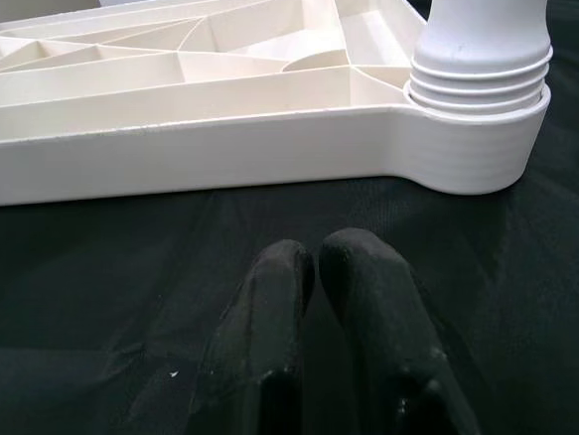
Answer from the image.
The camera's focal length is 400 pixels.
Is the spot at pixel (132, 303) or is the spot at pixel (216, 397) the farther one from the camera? the spot at pixel (132, 303)
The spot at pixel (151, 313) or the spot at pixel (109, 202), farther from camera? the spot at pixel (109, 202)
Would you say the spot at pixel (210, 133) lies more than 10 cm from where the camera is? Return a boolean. true
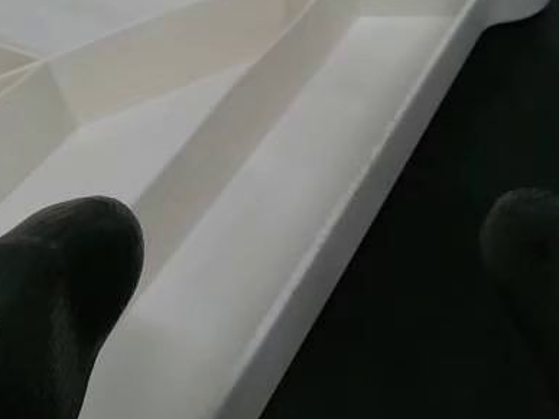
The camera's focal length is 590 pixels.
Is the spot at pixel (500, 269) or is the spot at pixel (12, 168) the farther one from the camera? the spot at pixel (12, 168)
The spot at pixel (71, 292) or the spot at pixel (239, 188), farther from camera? the spot at pixel (239, 188)
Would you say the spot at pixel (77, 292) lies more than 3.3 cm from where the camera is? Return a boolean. true
